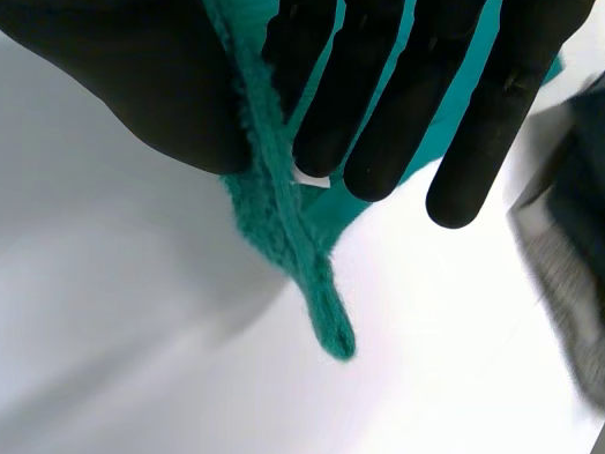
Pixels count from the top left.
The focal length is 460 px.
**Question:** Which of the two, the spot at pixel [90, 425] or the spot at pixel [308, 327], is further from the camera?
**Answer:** spot at pixel [308, 327]

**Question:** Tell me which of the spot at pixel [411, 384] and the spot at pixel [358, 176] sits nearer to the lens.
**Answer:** spot at pixel [358, 176]

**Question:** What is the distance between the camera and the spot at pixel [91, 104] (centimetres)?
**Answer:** 15

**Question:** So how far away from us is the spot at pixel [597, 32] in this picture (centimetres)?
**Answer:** 42

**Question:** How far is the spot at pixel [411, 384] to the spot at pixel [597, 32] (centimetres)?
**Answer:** 40

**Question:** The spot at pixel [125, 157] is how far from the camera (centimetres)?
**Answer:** 16

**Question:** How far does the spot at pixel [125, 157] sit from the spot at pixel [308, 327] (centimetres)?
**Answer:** 10

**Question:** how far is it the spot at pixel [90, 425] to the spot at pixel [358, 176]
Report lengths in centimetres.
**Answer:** 11

